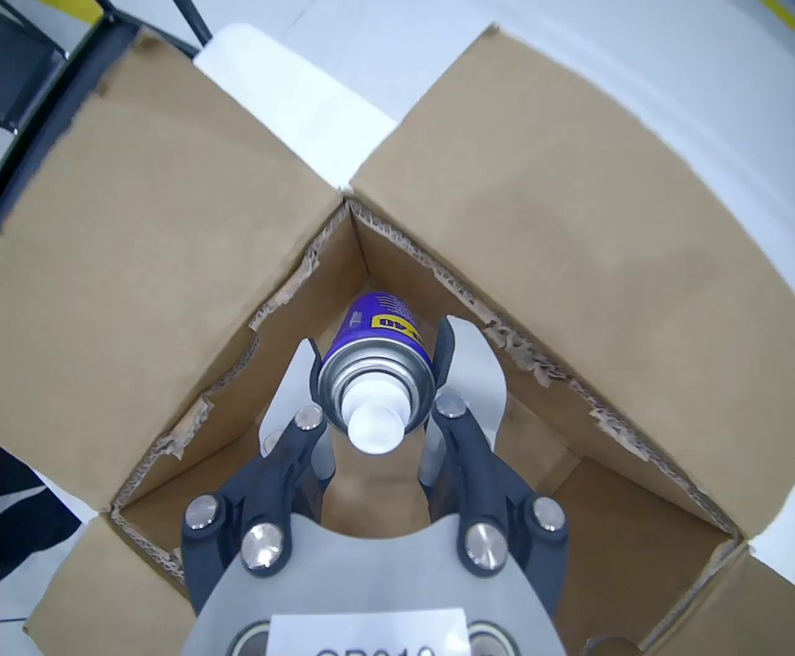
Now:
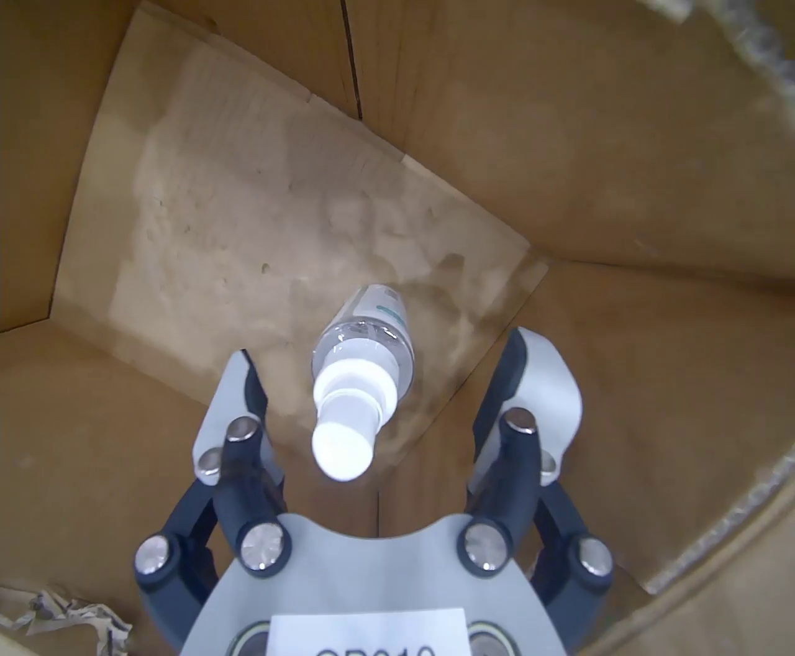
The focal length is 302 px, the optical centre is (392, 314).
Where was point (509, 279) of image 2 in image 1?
[561, 460]
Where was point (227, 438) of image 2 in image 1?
on the gripper
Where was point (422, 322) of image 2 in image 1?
hidden
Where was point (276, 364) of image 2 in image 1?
[397, 499]
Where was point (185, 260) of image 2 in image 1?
hidden
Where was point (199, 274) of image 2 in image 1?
hidden
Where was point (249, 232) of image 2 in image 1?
hidden
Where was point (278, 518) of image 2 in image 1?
on the gripper
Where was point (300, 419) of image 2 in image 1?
hidden
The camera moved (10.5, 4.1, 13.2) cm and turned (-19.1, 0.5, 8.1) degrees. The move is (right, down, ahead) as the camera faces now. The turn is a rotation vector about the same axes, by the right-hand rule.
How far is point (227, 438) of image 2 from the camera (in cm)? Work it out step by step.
Same point in image 1: it moves with the camera, so can't triangulate
Estimated depth ~ 7.9 cm
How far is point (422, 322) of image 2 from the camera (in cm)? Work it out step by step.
Same point in image 1: hidden, so can't triangulate
Estimated depth ~ 20.4 cm
